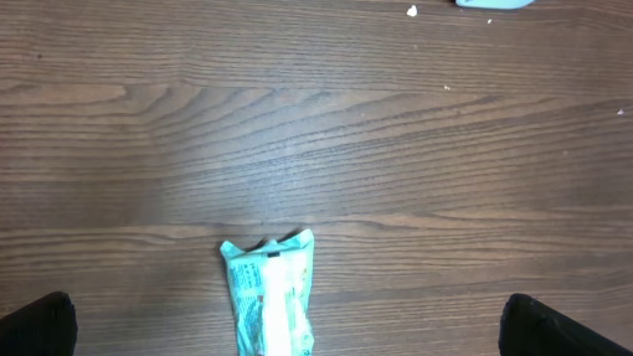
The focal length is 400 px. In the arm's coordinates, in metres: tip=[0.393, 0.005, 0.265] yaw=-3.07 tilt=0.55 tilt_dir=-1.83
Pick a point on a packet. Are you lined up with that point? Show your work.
Packet: at (271, 271)
Going straight down, the gripper lands at: (220, 229)
Gap right in the picture ≈ 0.040 m
Gap up in the picture ≈ -0.031 m
Picture right, in the arm's axes = (cos(yaw), sin(yaw)) = (cos(-3.07), sin(-3.07)) = (-0.997, -0.072)
Picture up, in the arm's axes = (-sin(yaw), cos(yaw)) = (0.072, -0.997)
Move = gap right × picture right + gap up × picture up = 0.040 × (-0.997, -0.072) + (-0.031) × (0.072, -0.997) = (-0.042, 0.028) m
Goal = tip + move = (0.393, 0.005) + (-0.042, 0.028) = (0.351, 0.033) m
Length of the move = √((-0.042)² + 0.028²) = 0.050 m
Lined up (within 0.02 m)? 0.050 ≥ 0.02, so no
